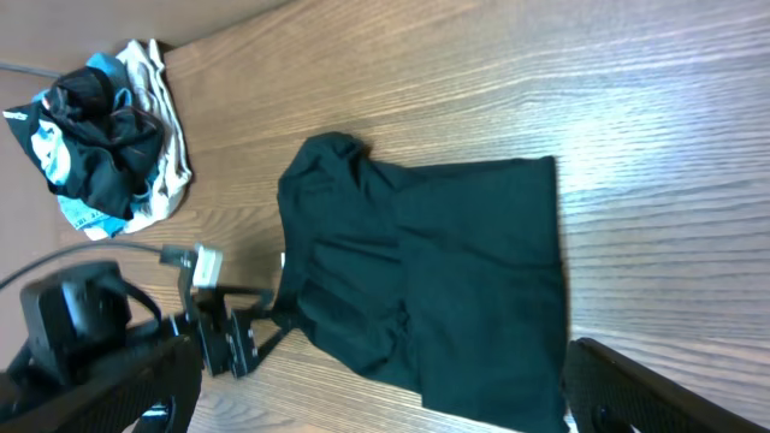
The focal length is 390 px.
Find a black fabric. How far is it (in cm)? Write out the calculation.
Position in the image: (421, 292)
Opposite edges: (413, 390), (438, 167)
Size in pixels = sqrt((438 - 413)^2 + (390 - 167)^2) = 224 px
True size: about 23.7 cm
Distance from the camera = focal length * true size / size in pixels = 390 * 23.7 / 224 = 41.3 cm
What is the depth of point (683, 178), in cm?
30.0
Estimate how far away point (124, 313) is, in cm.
35.9
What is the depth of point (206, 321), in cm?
38.4
